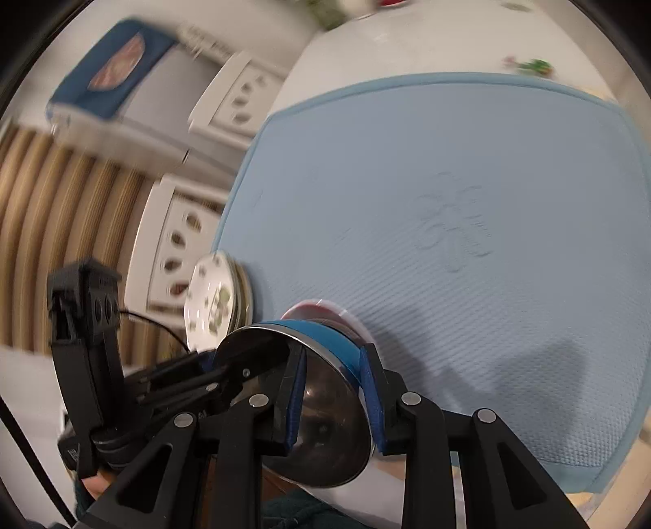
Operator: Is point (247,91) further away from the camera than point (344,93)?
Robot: yes
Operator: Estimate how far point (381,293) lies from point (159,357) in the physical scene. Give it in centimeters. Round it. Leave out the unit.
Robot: 174
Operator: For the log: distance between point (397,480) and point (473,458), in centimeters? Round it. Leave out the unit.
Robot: 22
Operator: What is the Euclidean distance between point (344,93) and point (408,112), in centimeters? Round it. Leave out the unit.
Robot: 15
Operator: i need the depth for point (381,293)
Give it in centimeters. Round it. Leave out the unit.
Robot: 26
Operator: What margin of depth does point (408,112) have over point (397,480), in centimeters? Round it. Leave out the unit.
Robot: 6
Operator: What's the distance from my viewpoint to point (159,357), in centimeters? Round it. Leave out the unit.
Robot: 141
